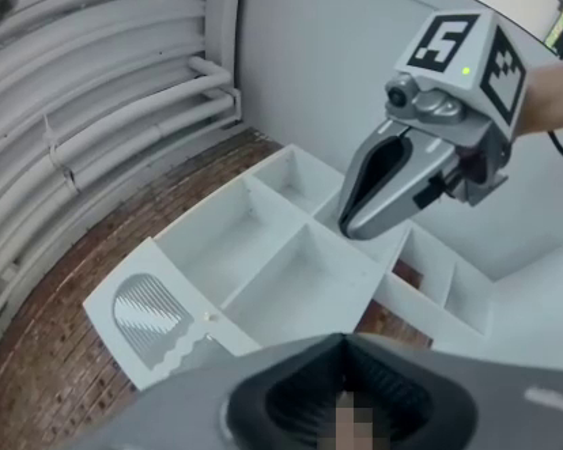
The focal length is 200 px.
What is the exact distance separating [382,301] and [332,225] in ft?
1.456

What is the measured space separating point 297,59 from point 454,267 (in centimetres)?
142.8

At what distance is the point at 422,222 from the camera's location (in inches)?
39.43

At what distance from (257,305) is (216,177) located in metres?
0.888

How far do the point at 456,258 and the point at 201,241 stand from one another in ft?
3.734

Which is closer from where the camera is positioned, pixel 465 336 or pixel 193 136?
pixel 465 336

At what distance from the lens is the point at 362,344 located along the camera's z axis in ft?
0.283

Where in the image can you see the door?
(154,317)

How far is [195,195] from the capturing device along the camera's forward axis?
49.82 inches

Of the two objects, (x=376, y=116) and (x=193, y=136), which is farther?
(x=193, y=136)

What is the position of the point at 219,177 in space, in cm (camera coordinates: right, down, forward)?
(-41.0, -31.0, 135.6)

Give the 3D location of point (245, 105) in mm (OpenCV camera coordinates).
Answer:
(-324, -972, 1592)

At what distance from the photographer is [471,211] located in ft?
2.457

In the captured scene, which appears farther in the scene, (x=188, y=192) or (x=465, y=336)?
(x=188, y=192)

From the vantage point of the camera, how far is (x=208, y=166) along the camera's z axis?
1.414 metres

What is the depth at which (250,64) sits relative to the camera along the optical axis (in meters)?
1.301

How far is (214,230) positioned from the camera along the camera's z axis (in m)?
0.907

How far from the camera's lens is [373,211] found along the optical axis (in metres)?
0.137
